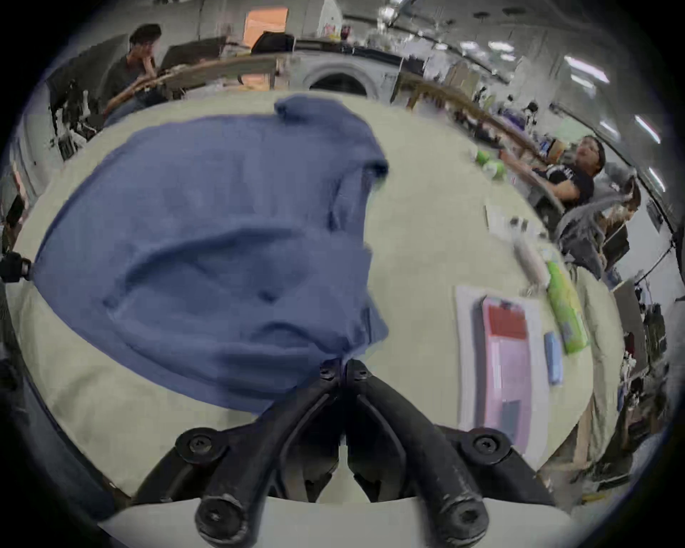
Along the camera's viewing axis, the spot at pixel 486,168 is 28 centimeters out.
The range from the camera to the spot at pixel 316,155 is 20 centimeters.
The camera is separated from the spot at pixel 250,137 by 20 centimeters.
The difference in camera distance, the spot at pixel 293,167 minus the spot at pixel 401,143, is -6 centimeters.
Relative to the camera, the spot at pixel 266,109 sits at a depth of 26 centimeters.
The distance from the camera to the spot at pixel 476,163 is 28 centimeters.
